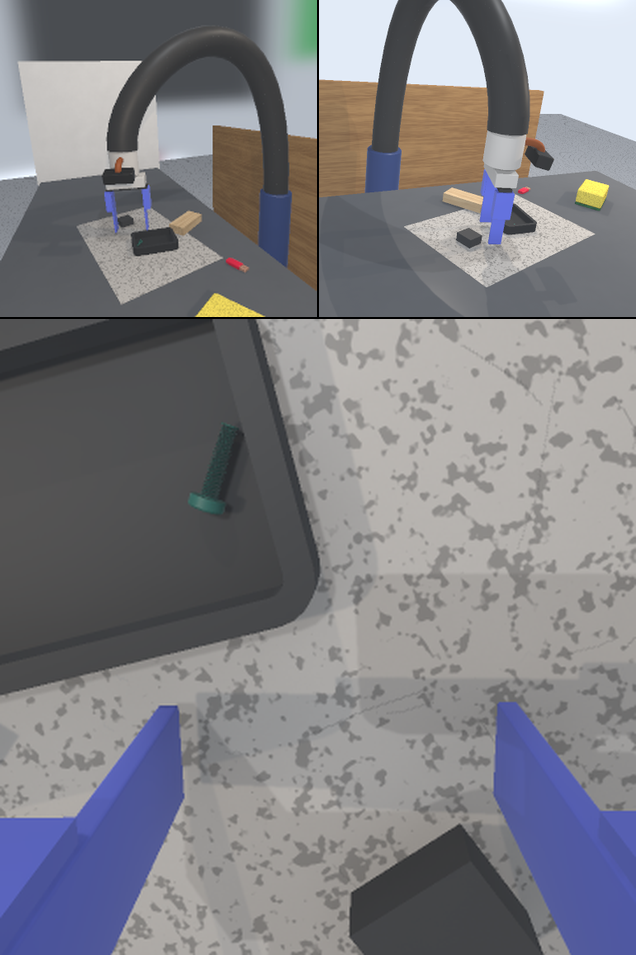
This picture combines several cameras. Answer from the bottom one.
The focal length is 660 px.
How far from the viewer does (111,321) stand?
0.407 feet

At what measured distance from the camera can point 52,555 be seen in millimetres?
149

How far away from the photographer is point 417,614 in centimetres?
14.9

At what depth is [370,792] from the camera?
0.16 metres

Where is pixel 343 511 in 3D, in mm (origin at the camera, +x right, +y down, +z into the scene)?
(6, -28, 145)

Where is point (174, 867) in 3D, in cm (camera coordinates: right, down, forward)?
(-3.6, 5.8, 16.9)

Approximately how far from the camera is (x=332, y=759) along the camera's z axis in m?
0.16

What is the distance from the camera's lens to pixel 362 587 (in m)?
0.15

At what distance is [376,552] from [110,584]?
0.06 m

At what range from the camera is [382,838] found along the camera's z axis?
0.537 feet

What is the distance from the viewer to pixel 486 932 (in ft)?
0.49

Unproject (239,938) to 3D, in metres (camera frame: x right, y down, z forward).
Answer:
(-0.020, 0.077, 0.173)

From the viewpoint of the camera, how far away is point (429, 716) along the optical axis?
15.5 cm
